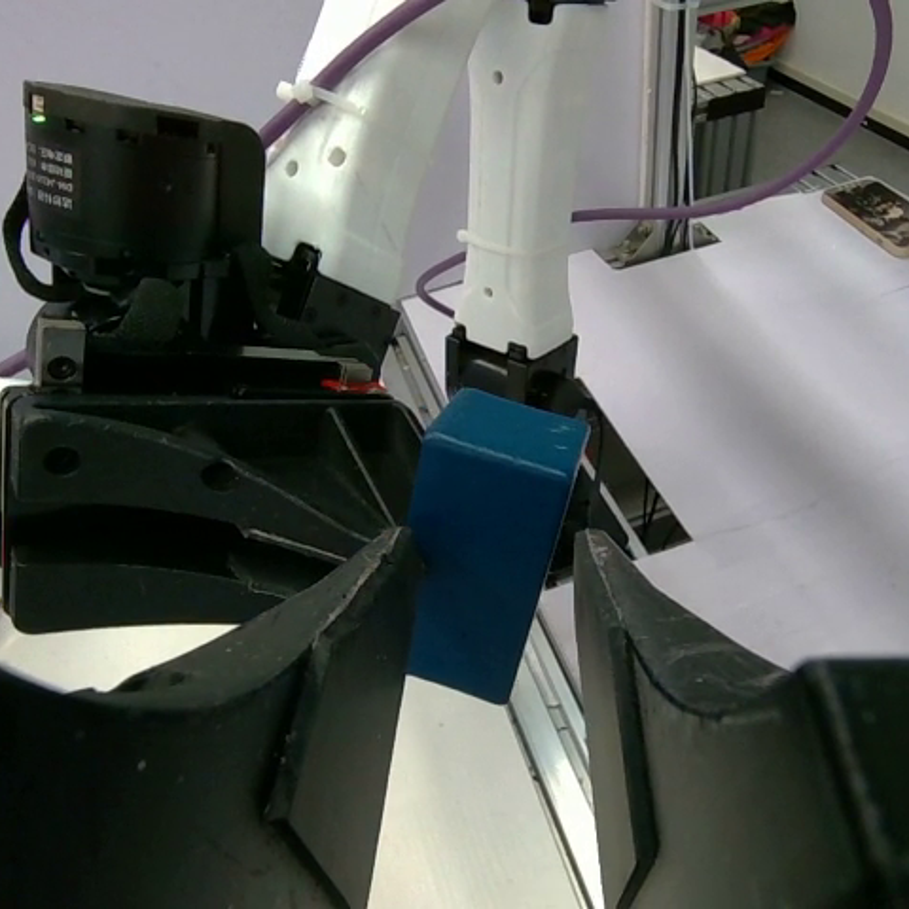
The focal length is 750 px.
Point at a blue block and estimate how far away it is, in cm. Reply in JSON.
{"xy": [500, 459], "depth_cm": 14.0}
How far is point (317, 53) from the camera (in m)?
0.30
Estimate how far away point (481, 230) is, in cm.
43.9
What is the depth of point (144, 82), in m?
0.57
